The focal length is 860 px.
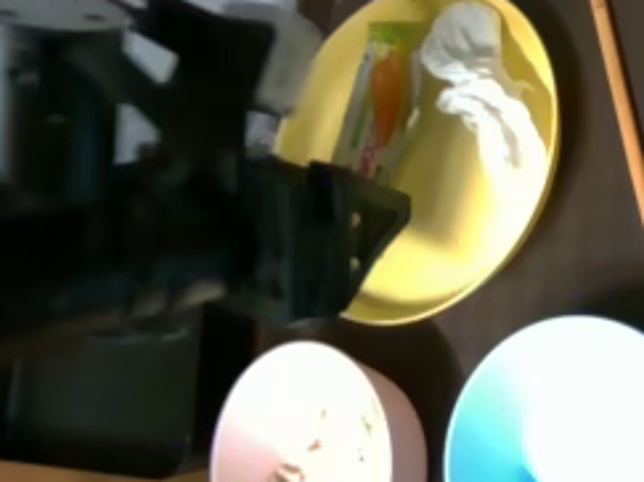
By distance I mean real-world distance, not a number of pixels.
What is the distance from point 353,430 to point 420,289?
0.08m

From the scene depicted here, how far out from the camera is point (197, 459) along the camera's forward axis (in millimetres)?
498

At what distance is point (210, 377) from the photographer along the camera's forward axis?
0.50 meters

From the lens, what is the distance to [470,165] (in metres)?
0.44

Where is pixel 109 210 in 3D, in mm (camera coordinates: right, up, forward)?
(-71, 10, 320)

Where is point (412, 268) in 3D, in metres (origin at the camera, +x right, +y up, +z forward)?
(0.048, -0.015, 0.449)

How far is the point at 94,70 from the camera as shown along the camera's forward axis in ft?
0.96

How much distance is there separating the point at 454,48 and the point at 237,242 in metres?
0.16

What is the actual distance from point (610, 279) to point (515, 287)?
0.05 m

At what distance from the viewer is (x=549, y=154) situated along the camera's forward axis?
0.39m

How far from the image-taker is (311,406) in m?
0.46

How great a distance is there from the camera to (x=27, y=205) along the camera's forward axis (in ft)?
0.96

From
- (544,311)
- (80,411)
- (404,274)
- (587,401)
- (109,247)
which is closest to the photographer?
(109,247)

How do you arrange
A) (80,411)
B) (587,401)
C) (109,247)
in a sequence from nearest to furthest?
1. (109,247)
2. (587,401)
3. (80,411)

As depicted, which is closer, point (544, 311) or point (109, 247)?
point (109, 247)

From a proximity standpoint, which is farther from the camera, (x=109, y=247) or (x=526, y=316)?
(x=526, y=316)

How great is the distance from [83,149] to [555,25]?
0.786 ft

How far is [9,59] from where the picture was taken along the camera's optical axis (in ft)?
0.90

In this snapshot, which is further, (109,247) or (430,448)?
(430,448)

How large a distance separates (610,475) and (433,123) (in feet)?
0.67

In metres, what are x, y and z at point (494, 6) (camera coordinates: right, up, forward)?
(0.087, 0.118, 0.428)

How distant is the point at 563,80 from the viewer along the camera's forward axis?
41.0 centimetres
